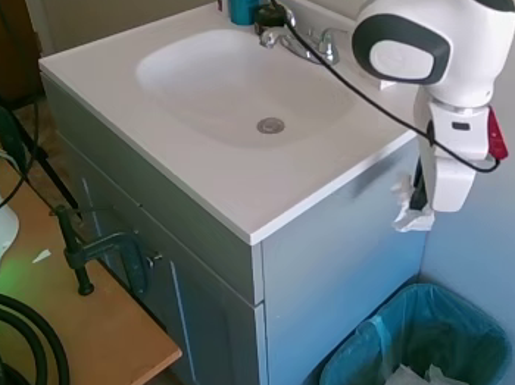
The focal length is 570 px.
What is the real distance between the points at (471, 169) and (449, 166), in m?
0.026
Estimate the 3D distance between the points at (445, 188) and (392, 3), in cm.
22.0
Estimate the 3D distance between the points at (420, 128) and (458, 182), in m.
0.141
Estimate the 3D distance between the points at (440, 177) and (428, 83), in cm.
11.0
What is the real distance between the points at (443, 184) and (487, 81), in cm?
12.7
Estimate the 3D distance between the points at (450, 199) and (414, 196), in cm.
13.4
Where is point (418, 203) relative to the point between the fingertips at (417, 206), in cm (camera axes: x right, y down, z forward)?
-0.1, -0.7, -1.8
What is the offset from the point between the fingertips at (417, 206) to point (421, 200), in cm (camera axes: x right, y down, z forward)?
0.3, -1.2, -2.4
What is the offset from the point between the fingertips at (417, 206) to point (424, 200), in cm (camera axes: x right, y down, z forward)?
0.7, -1.2, -2.4
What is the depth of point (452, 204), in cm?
67.9
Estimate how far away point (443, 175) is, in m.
0.657
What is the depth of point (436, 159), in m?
0.657
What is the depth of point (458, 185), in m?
0.663
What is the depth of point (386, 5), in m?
0.616
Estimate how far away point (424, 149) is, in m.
0.745
